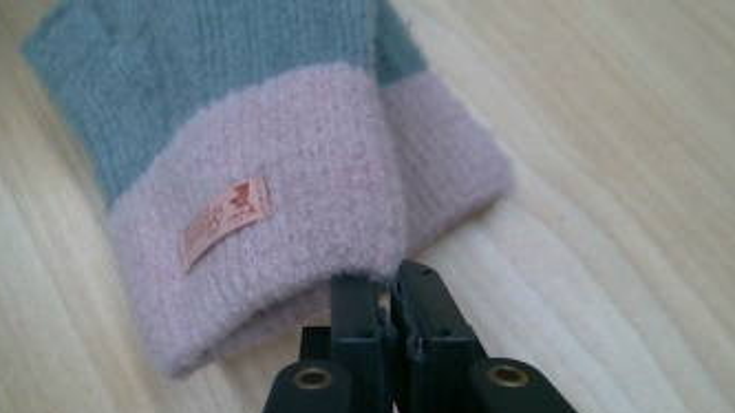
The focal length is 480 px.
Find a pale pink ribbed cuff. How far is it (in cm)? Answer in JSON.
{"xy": [292, 208], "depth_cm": 10.9}
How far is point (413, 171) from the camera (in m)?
0.15
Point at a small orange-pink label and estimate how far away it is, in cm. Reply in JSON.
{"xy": [226, 221], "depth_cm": 12.7}
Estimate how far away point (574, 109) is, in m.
0.17
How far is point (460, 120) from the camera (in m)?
0.16
